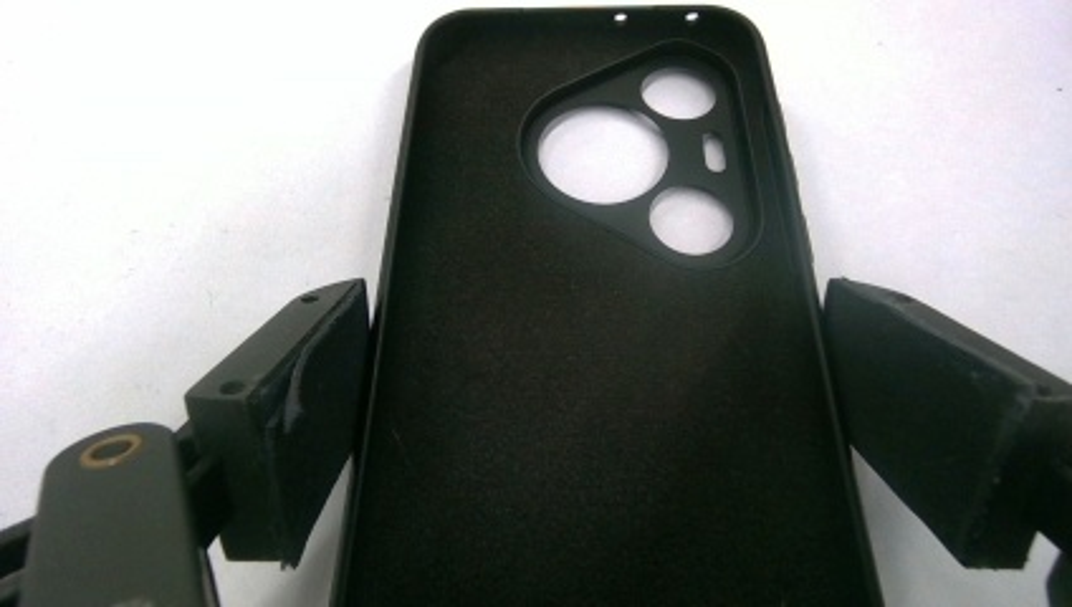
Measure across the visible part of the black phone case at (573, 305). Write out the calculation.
Physical span ≈ 7.2 cm
Edge pixels: (379, 305), (816, 307)
Span in pixels = √((816 − 379)² + (307 − 305)²) = 437 px
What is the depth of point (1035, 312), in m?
0.107
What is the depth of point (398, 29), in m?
0.146
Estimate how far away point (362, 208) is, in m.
0.121
